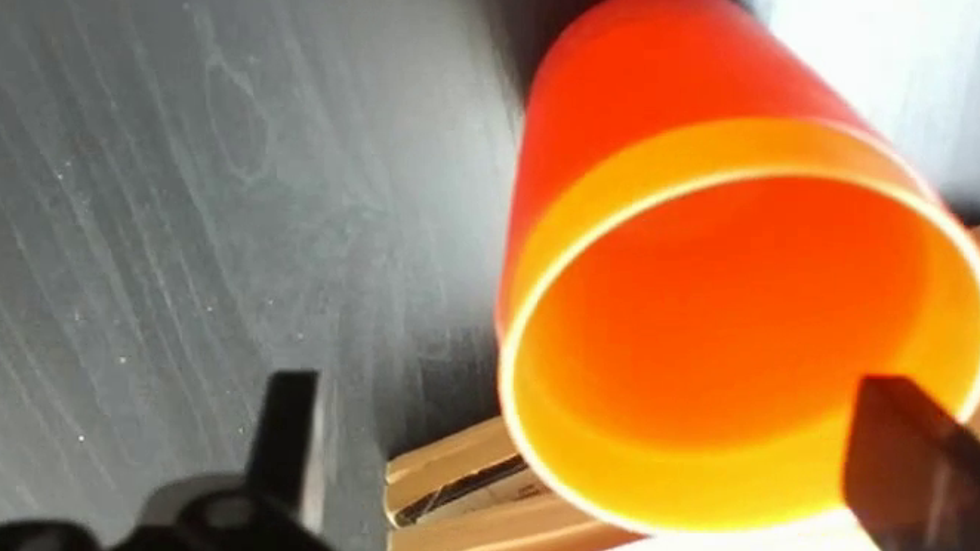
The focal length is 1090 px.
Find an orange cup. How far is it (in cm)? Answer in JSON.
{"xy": [743, 265], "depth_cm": 23.4}
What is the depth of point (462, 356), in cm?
30.7
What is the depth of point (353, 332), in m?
0.304
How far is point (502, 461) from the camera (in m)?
0.307
